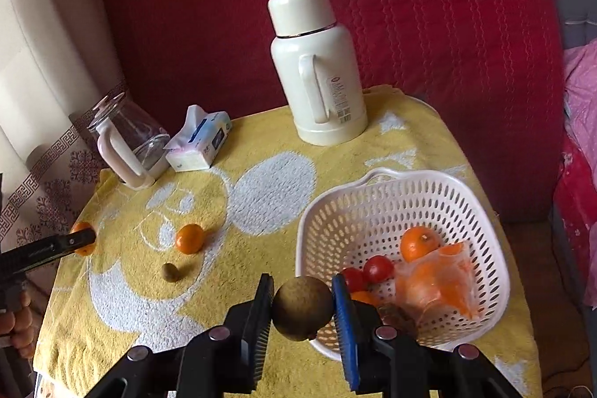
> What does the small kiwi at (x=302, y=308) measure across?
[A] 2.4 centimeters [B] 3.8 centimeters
[A]
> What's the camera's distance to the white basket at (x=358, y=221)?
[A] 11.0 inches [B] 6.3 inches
[A]
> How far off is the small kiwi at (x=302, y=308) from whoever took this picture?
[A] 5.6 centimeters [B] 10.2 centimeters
[B]
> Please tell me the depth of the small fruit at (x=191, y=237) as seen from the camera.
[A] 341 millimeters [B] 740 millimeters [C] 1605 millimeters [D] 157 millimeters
[A]
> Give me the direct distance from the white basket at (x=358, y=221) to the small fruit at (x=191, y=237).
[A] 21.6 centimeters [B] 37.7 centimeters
[A]
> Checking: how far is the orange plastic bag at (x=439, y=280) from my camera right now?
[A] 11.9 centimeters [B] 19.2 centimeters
[B]
